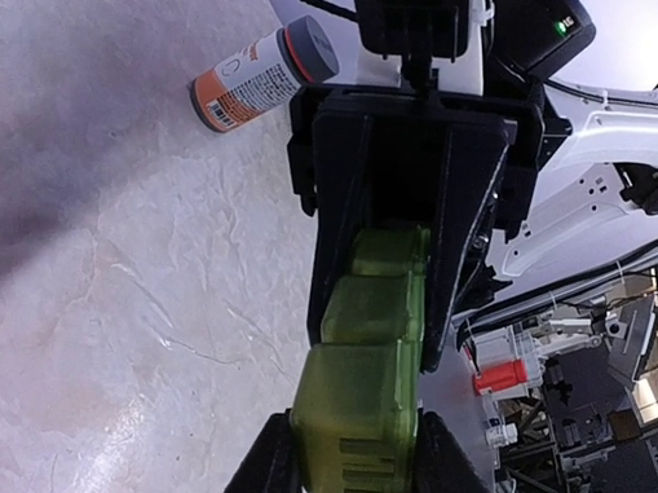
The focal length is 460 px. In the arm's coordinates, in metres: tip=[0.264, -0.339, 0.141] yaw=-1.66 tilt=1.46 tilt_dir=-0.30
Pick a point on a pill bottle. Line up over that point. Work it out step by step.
Pill bottle: at (256, 80)
Spot straight below the gripper: (55, 464)
Offset right in the image ≈ -0.003 m
Offset up in the image ≈ 0.264 m
Image right, in the arm's axes = (cos(yaw), sin(yaw)) = (cos(-1.66), sin(-1.66)) = (-0.089, -0.996)
Image up, in the arm's axes = (-sin(yaw), cos(yaw)) = (0.996, -0.089)
Move = offset right · image right + offset up · image up = -0.003 · (-0.089, -0.996) + 0.264 · (0.996, -0.089) = (0.263, -0.021) m
Goal = tip + move = (0.264, -0.339) + (0.263, -0.021) = (0.527, -0.360) m
Distance to move = √(0.263² + (-0.021)²) = 0.264 m
Lined up before moving (within 0.02 m)? 0.264 ≥ 0.02, so no
